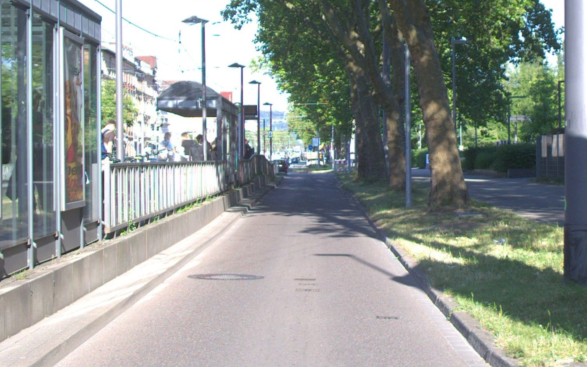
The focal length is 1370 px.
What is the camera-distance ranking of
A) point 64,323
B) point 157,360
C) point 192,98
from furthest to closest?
point 192,98 → point 64,323 → point 157,360

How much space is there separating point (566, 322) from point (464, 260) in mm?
7763

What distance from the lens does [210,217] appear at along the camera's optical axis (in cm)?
2826

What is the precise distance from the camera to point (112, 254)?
15.3 meters

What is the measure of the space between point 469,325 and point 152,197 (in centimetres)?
808

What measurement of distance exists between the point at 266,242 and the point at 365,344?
14.0 meters

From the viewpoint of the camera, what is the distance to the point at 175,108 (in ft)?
131

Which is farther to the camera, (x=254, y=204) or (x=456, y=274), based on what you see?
(x=254, y=204)

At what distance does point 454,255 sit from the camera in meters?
21.1

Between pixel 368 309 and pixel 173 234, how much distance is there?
7.43 metres

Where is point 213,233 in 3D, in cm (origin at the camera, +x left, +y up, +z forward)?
(155, -96, 2647)

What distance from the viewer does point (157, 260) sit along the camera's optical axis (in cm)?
1931

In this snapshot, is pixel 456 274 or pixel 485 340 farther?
pixel 456 274

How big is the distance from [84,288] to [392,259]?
9.21 metres

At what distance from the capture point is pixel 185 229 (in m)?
23.3

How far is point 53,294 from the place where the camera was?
1206 cm

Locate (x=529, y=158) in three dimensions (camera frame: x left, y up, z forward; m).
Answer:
(-11.51, 1.19, 66.61)

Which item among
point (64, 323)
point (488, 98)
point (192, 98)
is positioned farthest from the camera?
point (488, 98)

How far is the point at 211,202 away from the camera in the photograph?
29382 millimetres

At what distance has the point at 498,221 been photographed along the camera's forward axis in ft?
94.0

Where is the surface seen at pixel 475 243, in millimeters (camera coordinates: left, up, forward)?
(-3127, -1020, 23480)

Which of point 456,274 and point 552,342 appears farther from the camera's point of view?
point 456,274

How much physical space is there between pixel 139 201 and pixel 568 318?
7.49 metres
